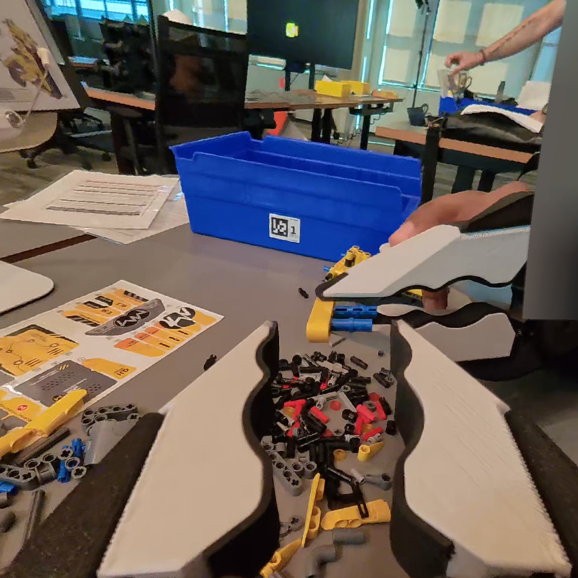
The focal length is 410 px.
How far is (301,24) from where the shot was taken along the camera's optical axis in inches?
221.37

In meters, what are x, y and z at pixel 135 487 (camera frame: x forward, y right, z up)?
(0.073, -0.028, -0.037)

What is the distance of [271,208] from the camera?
532mm

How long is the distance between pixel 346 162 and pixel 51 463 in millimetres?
576

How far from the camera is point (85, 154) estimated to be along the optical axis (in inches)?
171.97

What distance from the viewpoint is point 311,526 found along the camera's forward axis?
19.8cm

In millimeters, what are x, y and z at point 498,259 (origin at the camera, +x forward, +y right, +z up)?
(180, 95, 12)

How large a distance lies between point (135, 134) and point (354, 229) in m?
2.10

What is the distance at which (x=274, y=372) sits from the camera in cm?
12.7

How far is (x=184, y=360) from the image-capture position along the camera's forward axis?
33.4 cm

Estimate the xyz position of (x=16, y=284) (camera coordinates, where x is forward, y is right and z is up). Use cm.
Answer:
(42.8, -25.1, -0.4)

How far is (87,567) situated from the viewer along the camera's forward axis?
60 millimetres

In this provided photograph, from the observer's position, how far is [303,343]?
1.194ft

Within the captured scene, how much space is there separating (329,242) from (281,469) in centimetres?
34.3

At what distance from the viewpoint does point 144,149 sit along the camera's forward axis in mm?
2279
